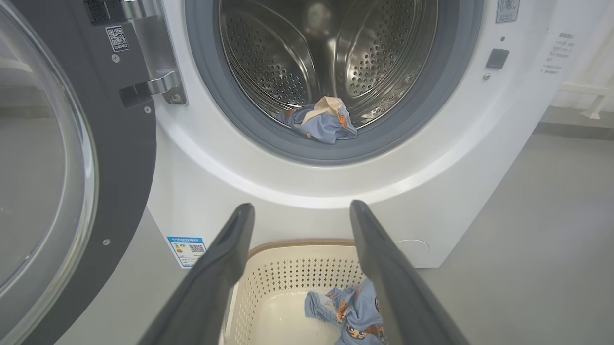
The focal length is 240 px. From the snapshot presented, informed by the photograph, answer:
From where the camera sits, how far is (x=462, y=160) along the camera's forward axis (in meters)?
0.358

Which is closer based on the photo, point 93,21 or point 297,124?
point 93,21

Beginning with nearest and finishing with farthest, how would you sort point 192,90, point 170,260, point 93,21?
point 93,21
point 192,90
point 170,260

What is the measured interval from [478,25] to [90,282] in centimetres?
49.4

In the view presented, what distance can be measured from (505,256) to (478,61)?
1.781 feet

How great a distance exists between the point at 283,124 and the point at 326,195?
5.39 inches

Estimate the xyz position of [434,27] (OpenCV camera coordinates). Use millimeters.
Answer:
(156, -178, 290)

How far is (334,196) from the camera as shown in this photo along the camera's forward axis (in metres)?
0.413

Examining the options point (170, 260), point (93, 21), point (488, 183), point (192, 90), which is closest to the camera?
point (93, 21)

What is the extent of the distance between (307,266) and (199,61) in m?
0.397

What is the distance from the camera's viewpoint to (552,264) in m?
0.578

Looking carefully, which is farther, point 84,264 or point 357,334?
point 357,334

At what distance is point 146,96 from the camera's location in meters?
0.252

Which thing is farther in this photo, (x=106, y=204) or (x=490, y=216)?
(x=490, y=216)

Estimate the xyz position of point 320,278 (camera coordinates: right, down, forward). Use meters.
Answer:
(0.027, 0.216, 0.507)

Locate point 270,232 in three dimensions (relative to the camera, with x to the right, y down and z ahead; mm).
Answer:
(-66, 108, 446)

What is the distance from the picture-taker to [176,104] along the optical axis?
29.7 centimetres

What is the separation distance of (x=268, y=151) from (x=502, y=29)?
318 mm

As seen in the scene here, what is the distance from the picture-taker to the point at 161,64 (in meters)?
0.258

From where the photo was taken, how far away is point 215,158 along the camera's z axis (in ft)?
1.160

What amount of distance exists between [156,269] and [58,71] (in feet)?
1.559

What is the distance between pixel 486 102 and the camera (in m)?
0.312

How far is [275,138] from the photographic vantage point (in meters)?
0.347
